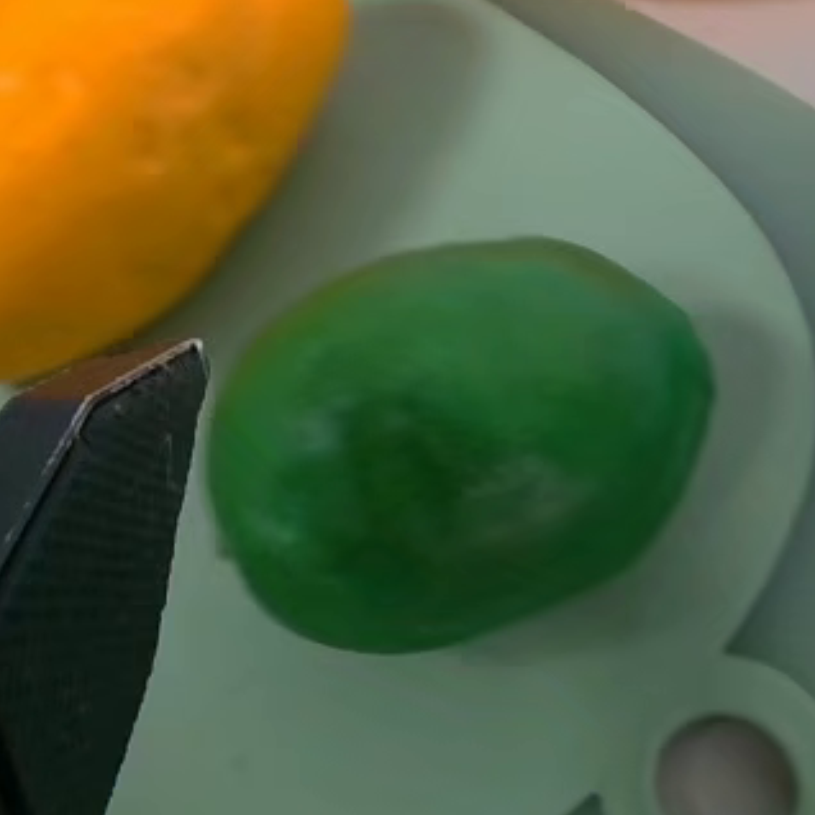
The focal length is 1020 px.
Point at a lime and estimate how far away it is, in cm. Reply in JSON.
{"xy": [454, 444], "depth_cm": 12.1}
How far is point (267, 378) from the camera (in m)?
0.133
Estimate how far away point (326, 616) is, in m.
0.125
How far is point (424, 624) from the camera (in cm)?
12.6
